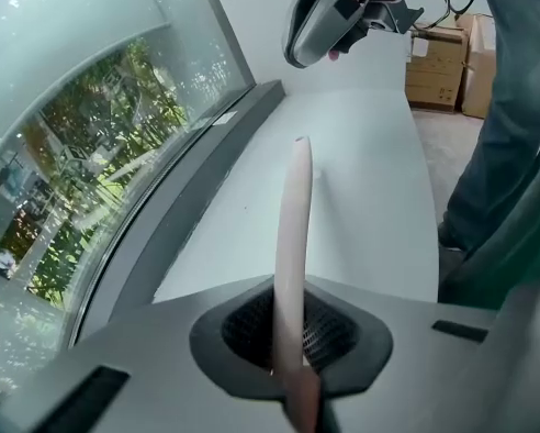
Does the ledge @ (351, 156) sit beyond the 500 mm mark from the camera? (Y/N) N
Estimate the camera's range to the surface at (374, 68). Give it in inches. I'd estimate 8.8 in.
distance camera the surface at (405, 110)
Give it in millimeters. It's about 199 mm away.
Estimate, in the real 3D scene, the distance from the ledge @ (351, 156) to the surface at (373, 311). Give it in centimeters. I get 18.1 cm.
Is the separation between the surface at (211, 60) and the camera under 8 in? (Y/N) N
